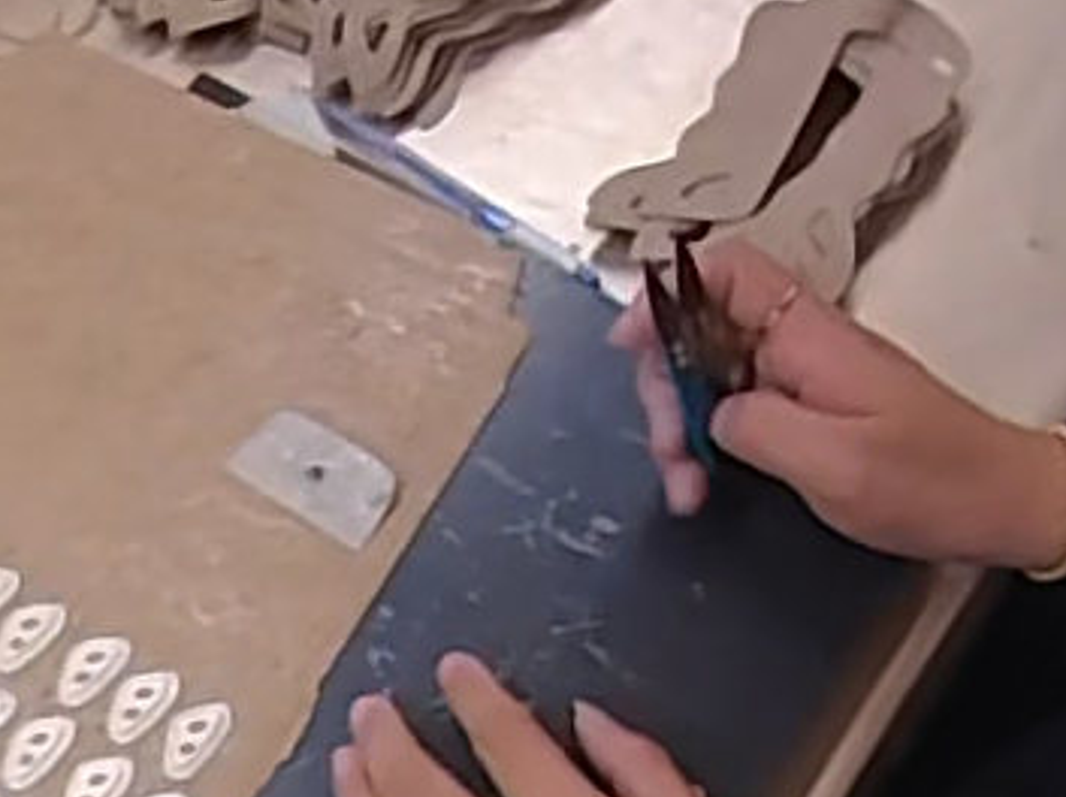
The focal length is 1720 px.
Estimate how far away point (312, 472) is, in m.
0.549
